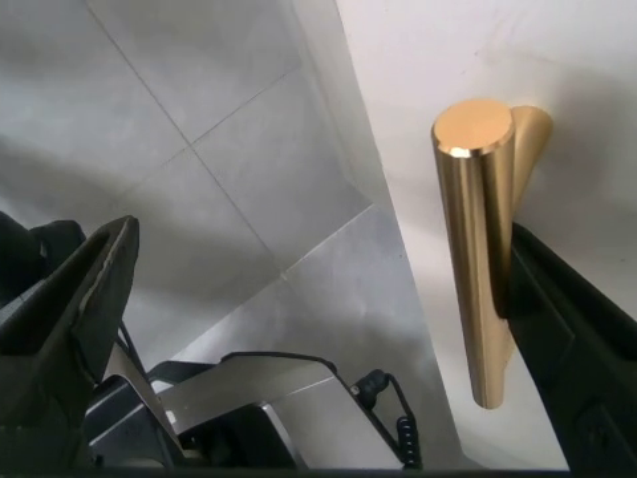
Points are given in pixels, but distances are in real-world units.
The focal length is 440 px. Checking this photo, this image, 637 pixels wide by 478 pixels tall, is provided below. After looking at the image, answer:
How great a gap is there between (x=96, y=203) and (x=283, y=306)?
1.391 feet

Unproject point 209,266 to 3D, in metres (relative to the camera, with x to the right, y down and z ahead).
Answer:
(-0.201, 0.050, 0.782)

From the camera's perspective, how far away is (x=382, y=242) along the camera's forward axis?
34.89 inches

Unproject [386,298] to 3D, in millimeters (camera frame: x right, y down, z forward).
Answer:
(124, 110, 824)

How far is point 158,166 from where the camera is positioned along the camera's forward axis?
0.610m

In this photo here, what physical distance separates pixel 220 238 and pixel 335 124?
273 millimetres

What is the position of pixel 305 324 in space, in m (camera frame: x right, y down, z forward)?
(-0.027, 0.167, 0.851)

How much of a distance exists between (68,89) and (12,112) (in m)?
0.070

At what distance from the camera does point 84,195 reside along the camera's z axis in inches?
23.11

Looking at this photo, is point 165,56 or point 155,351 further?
point 155,351

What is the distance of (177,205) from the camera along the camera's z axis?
0.668 meters

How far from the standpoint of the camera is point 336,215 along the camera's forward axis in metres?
0.847

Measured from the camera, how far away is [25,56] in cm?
44.9

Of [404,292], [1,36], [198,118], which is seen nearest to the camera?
[1,36]

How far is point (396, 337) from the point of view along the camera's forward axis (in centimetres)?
77.9

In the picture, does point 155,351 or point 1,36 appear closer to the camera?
point 1,36

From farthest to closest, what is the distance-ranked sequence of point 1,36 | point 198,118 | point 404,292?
point 404,292 > point 198,118 > point 1,36

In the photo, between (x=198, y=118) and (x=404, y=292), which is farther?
(x=404, y=292)

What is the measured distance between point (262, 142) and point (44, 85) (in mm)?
299

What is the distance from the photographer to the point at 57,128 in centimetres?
51.3

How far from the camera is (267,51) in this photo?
572 mm

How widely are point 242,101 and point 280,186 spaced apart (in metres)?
0.178

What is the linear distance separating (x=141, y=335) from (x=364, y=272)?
1.483ft
